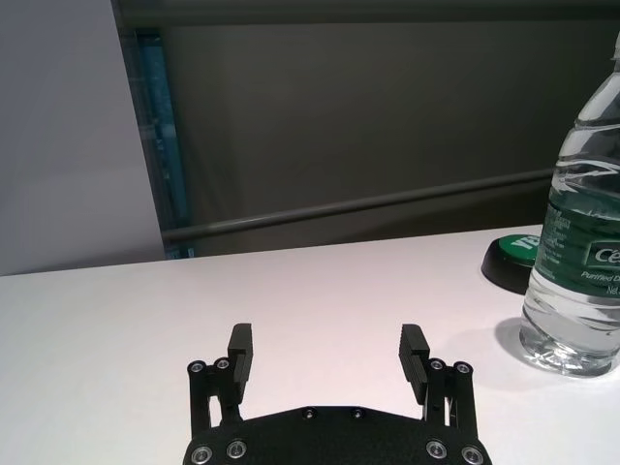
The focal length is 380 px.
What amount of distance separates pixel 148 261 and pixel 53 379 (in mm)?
245

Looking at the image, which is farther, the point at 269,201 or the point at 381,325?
the point at 269,201

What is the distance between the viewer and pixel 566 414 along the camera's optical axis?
24.5 cm

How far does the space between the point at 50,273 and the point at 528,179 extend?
99.2cm

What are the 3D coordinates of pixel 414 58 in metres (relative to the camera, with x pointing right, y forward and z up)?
(0.251, 0.873, 0.412)

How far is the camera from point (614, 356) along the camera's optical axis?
268 mm

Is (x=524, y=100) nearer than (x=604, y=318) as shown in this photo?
No

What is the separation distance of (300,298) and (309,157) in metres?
0.584

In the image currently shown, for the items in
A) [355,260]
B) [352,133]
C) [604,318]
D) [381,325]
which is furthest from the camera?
[352,133]

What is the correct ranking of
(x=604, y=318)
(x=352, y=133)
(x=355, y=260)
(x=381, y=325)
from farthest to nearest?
1. (x=352, y=133)
2. (x=355, y=260)
3. (x=381, y=325)
4. (x=604, y=318)

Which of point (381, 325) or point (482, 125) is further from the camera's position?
point (482, 125)

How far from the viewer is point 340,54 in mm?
832

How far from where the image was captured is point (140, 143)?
46.5cm

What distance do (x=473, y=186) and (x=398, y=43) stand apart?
1.190ft

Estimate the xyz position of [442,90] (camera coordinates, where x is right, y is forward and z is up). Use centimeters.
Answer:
(33.4, 92.3, 35.7)

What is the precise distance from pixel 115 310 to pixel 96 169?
187 mm

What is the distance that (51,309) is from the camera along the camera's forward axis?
0.399 metres

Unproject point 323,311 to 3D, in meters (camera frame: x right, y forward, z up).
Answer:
(0.017, 0.366, -0.072)

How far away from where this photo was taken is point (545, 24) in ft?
2.994

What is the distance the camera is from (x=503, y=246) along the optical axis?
0.395 m

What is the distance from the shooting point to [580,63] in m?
0.982

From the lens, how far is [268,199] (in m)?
0.931

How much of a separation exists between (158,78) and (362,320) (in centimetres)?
68.6
